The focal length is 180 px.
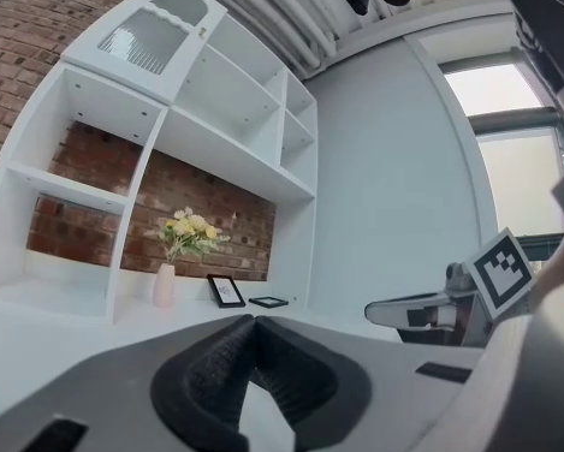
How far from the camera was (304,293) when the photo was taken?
757 millimetres

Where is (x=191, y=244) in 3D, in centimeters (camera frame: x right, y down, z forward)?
(-25.6, 5.5, 47.4)

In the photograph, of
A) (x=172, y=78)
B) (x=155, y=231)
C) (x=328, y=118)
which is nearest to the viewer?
(x=172, y=78)

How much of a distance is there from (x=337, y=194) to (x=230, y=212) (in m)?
0.67

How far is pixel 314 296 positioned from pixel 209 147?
96.1cm

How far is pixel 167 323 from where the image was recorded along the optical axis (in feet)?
1.06

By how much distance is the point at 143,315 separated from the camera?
32.1 centimetres

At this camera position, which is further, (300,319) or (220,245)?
(220,245)

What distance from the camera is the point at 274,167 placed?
0.62m

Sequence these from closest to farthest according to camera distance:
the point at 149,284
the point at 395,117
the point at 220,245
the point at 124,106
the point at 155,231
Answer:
1. the point at 124,106
2. the point at 149,284
3. the point at 155,231
4. the point at 220,245
5. the point at 395,117

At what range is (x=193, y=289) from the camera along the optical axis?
57.5 cm

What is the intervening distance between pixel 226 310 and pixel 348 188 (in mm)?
938

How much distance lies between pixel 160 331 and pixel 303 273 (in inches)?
23.73

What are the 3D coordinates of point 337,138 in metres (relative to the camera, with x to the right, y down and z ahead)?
(0.399, -0.603, 1.197)

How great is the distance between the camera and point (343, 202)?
42.57 inches

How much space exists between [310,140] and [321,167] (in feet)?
1.22

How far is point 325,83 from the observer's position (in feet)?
4.50

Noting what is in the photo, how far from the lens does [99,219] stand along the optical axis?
1.310 feet

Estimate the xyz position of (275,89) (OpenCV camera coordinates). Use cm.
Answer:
(-0.8, -63.8, 73.2)

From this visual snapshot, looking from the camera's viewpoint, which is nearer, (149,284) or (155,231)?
(149,284)

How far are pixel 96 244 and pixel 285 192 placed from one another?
0.76 metres

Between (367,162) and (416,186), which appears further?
(367,162)

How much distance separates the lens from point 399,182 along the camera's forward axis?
89.9 centimetres
